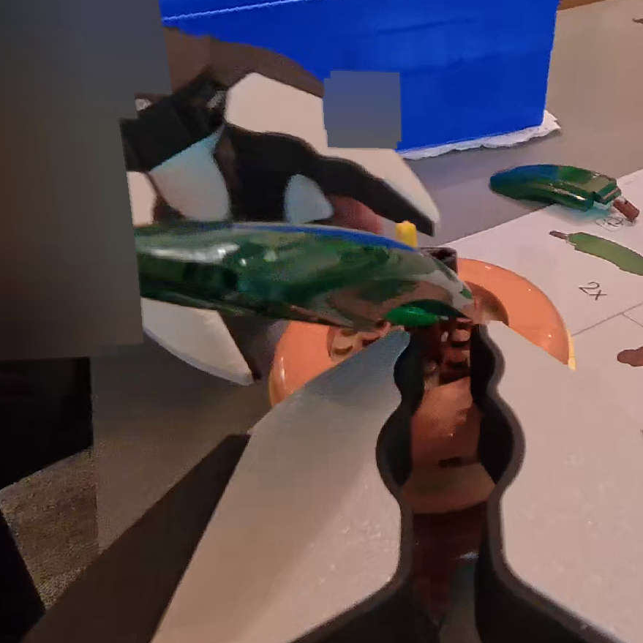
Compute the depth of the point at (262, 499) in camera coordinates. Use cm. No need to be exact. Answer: Approximately 8 centimetres.
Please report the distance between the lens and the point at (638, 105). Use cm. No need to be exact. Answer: Approximately 43 centimetres.
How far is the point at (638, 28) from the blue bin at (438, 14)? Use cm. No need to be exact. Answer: Approximately 35 centimetres.
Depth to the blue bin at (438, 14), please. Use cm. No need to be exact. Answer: Approximately 37 centimetres.
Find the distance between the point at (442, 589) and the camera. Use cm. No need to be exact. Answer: Approximately 16 centimetres.
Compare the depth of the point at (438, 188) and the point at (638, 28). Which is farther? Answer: The point at (638, 28).
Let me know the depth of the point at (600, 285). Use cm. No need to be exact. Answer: Approximately 26 centimetres.
